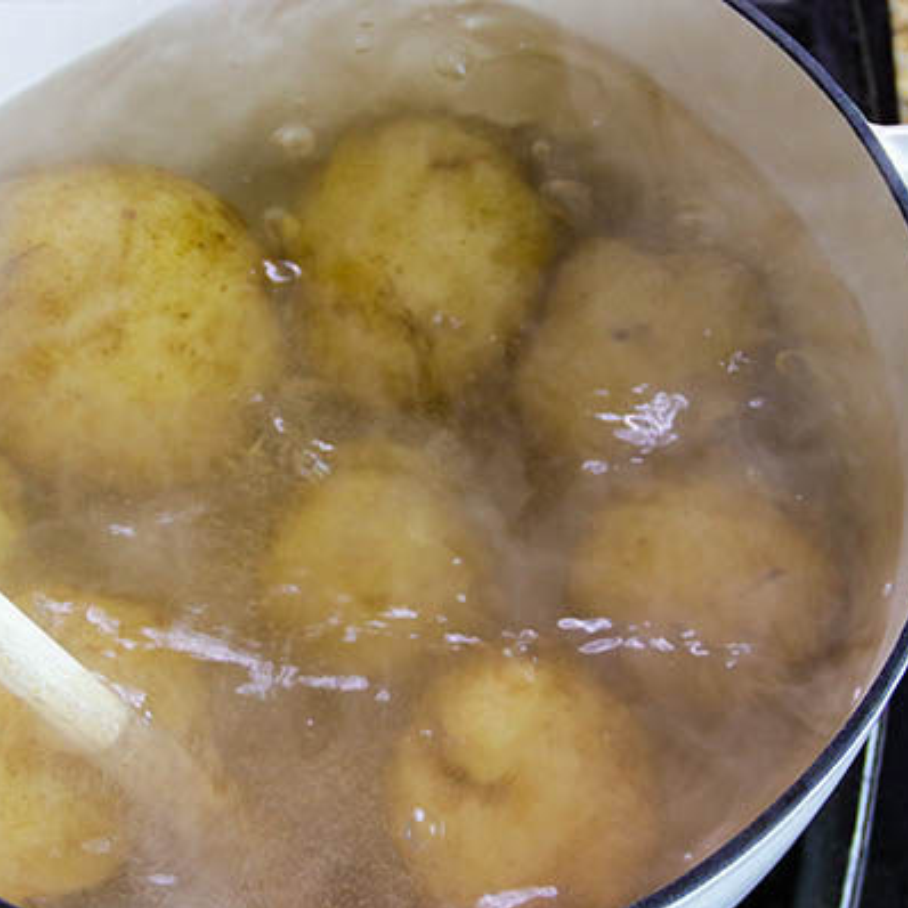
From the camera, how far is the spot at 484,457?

60.0 cm

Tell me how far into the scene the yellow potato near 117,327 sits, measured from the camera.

59.8 cm

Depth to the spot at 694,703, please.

55.5 cm

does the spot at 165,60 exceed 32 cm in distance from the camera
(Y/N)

Y

